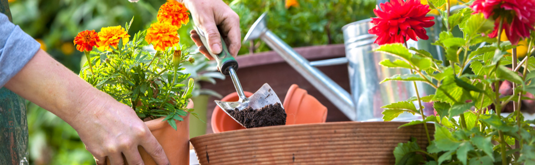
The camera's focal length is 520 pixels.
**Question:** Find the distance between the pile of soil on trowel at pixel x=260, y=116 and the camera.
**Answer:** In this image, the depth of the pile of soil on trowel at pixel x=260, y=116 is roughly 983 mm.

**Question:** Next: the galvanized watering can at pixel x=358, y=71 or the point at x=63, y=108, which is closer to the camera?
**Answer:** Checking the galvanized watering can at pixel x=358, y=71 against the point at x=63, y=108, the one with less depth is the point at x=63, y=108.

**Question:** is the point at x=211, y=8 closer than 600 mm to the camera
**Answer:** No.

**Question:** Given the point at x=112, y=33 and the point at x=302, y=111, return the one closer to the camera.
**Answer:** Depth-wise, of the point at x=112, y=33 and the point at x=302, y=111, the nearer is the point at x=112, y=33.

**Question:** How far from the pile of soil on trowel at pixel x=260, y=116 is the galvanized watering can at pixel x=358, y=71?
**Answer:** Between the galvanized watering can at pixel x=358, y=71 and the pile of soil on trowel at pixel x=260, y=116, the distance is 556 mm.

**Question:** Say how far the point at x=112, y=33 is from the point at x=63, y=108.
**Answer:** Straight-line distance, the point at x=112, y=33 to the point at x=63, y=108: 167 mm.

